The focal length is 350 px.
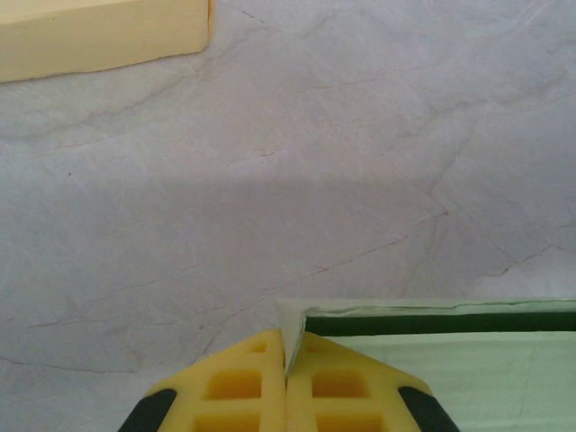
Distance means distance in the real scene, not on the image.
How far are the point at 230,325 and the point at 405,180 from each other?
148 millimetres

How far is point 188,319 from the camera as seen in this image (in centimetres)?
18.6

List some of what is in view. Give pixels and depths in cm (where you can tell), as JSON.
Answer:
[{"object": "green box", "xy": [432, 355]}, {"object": "tan box", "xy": [98, 36], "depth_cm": 20.2}]

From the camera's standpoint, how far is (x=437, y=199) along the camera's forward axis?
0.788ft

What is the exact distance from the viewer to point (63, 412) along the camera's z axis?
16.3cm

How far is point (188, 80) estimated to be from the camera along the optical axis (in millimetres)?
231

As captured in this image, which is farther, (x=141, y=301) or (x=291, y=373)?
(x=141, y=301)

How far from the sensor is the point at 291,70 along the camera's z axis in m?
0.250

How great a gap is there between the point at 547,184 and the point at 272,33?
9.26 inches

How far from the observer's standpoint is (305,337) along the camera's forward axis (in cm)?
8.4

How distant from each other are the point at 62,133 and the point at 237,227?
0.378 feet

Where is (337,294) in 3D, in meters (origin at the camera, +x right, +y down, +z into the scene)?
(0.031, 0.045, 0.206)

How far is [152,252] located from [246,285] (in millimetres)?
54

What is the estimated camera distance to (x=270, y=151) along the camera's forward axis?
0.227 m

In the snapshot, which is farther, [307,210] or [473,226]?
[473,226]

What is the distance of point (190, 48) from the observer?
0.233 metres

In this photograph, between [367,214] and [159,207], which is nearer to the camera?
[159,207]

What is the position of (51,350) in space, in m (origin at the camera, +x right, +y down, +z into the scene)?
(-0.112, 0.065, 0.169)
